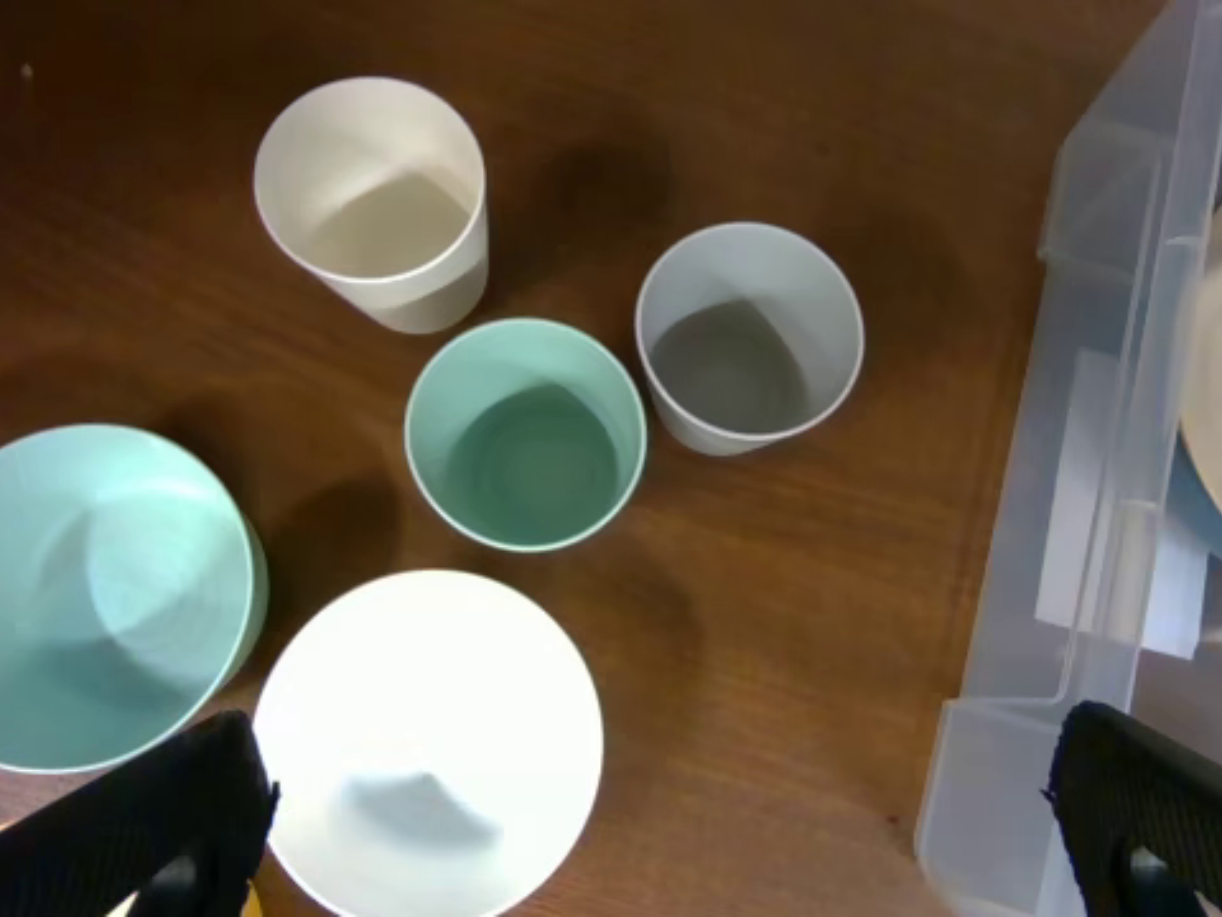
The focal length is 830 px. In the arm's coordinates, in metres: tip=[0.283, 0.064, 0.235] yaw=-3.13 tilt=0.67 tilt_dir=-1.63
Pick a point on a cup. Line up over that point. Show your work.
Cup: at (370, 166)
Going straight down, the gripper lands at: (630, 670)
Offset right in the image ≈ -0.107 m
Offset up in the image ≈ 0.193 m
Image right, in the arm's axes = (cos(yaw), sin(yaw)) = (cos(-3.13), sin(-3.13)) = (-1.000, -0.012)
Image up, in the arm's axes = (-sin(yaw), cos(yaw)) = (0.012, -1.000)
Move = offset right × image right + offset up × image up = -0.107 × (-1.000, -0.012) + 0.193 × (0.012, -1.000) = (0.109, -0.192) m
Target = tip + move = (0.283, 0.064) + (0.109, -0.192) = (0.392, -0.128) m
Length of the move = √(0.109² + (-0.192)²) = 0.221 m
Lined up before moving (within 0.02 m)? 0.221 ≥ 0.02, so no
